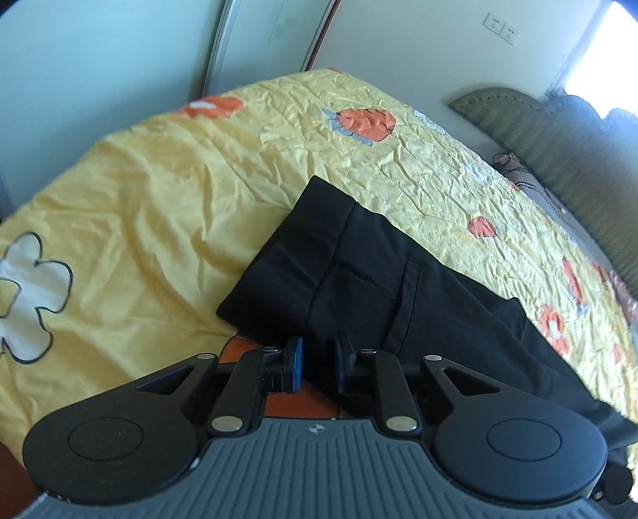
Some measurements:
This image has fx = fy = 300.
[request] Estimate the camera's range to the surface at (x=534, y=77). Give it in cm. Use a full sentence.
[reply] The range from the camera to the surface at (x=534, y=77) is 92.0 cm.
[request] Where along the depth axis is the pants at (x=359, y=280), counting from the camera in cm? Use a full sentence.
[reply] The estimated depth of the pants at (x=359, y=280) from the camera is 22.2 cm.
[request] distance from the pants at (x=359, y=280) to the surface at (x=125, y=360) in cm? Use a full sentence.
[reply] The estimated distance from the surface at (x=125, y=360) to the pants at (x=359, y=280) is 16.8 cm.
